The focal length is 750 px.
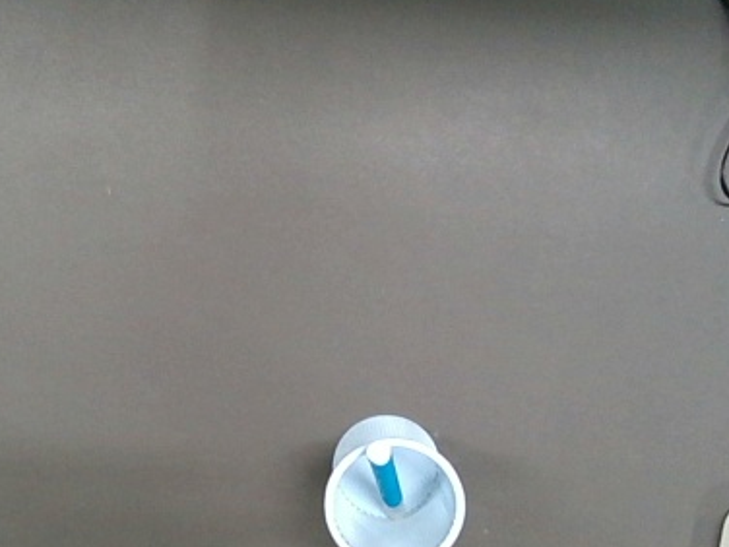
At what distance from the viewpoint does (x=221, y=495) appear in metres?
0.568

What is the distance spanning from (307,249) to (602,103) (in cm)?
23.5

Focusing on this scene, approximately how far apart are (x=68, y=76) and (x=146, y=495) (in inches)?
12.82

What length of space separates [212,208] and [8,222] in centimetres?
15.8

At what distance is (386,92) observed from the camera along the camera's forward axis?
56.4cm

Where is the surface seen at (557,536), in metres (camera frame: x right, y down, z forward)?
(0.148, 0.203, 0.579)

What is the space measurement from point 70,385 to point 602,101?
0.448 metres

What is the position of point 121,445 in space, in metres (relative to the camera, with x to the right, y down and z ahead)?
(-0.191, 0.134, 0.564)

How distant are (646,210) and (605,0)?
15.0 cm

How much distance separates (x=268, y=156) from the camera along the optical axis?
1.842 feet

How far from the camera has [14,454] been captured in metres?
0.561

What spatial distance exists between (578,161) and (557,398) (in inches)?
6.86

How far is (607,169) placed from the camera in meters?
0.572

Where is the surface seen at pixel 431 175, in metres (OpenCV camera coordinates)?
(0.047, -0.070, 0.567)

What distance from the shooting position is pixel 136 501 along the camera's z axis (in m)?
0.566

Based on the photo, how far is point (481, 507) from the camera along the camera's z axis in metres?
0.576

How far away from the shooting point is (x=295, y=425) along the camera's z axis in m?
0.569

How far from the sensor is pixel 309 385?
568 millimetres
